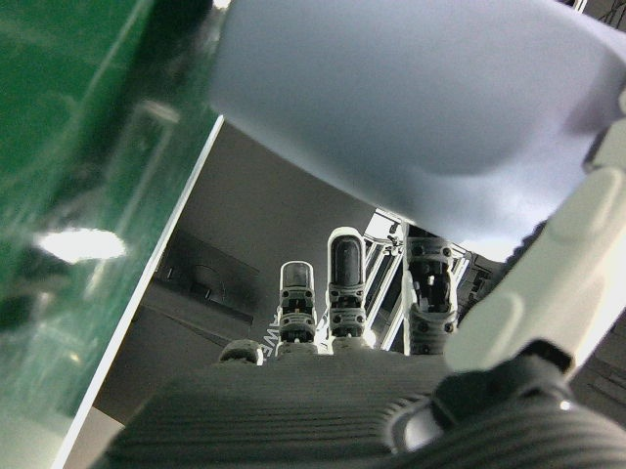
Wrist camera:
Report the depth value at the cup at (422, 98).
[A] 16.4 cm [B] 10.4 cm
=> B
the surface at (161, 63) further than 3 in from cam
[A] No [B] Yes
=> B
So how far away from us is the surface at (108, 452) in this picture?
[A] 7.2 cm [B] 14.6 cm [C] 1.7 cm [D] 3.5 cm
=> A
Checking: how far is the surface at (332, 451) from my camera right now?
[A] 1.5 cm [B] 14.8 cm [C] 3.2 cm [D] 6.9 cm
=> D
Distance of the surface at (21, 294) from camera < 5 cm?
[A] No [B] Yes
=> A
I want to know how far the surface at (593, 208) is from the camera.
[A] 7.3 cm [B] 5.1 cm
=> A
